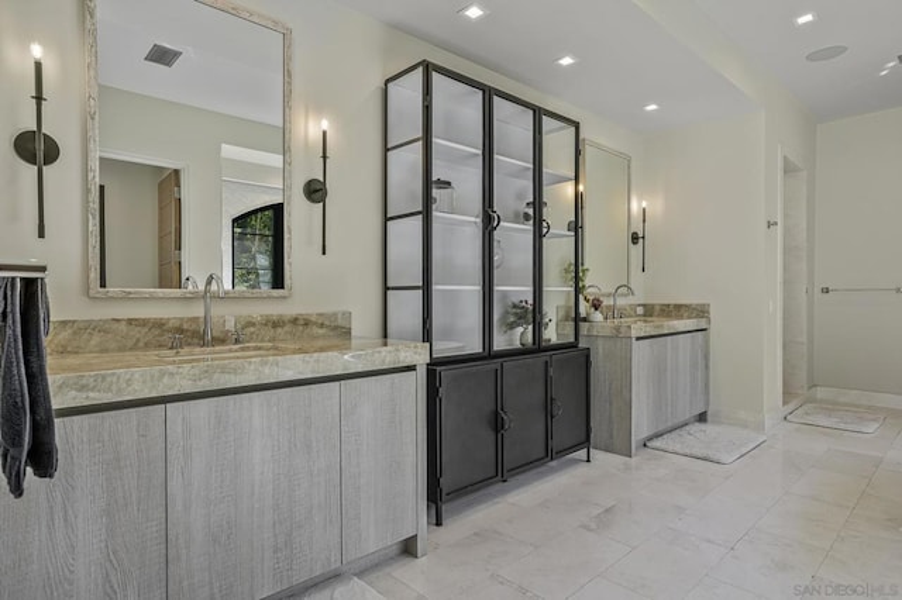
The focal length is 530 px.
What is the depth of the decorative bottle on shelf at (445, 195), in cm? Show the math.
Edge pixels: (443, 179), (443, 212)
Real size: about 18.8 cm
Size in pixels = 212 - 179 = 33 px
Depth = focal length * real size / size in pixels = 530 * 18.8 / 33 = 301.9 cm
